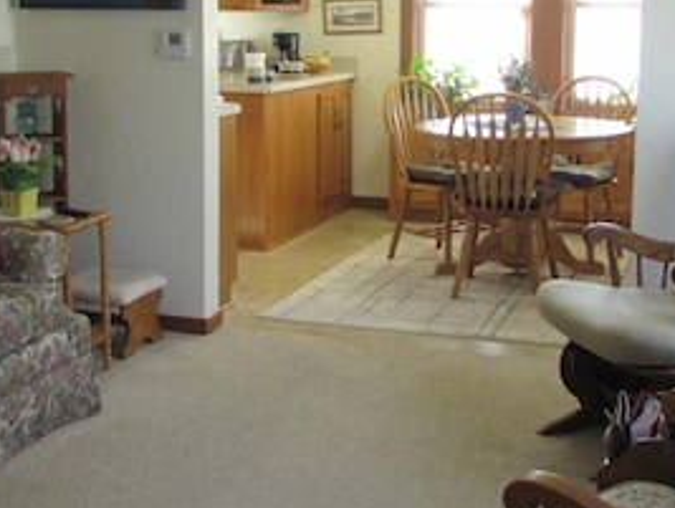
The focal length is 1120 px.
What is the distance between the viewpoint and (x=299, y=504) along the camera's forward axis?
10.8 ft

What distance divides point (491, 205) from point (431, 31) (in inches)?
92.9

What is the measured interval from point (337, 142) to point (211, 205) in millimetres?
2777

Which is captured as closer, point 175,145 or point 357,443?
point 357,443

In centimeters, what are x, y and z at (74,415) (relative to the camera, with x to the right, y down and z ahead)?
(-90, 55, 389)

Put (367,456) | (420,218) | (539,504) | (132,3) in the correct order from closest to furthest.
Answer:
(539,504)
(367,456)
(132,3)
(420,218)

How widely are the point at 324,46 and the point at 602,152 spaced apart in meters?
2.28

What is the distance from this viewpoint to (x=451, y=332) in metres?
4.93

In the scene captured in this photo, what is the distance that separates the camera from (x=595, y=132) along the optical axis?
5.44 m

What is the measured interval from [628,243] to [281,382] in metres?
1.39

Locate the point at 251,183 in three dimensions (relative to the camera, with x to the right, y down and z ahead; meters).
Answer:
(-0.50, -0.41, 6.48)

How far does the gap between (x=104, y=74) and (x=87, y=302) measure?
100 cm

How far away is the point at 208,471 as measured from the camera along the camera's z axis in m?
3.51

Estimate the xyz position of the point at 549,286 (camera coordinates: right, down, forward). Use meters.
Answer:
(0.70, 0.10, 3.72)

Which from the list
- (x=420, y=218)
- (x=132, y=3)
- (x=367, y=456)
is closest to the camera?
(x=367, y=456)

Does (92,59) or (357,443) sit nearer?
(357,443)

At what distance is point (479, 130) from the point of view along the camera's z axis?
538cm

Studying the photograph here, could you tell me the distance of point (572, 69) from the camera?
7.21 metres

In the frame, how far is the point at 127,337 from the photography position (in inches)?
183

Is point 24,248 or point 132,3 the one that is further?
point 132,3

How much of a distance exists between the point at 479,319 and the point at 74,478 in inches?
87.4

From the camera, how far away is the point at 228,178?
5311 mm

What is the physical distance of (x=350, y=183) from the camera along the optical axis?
7.85 meters
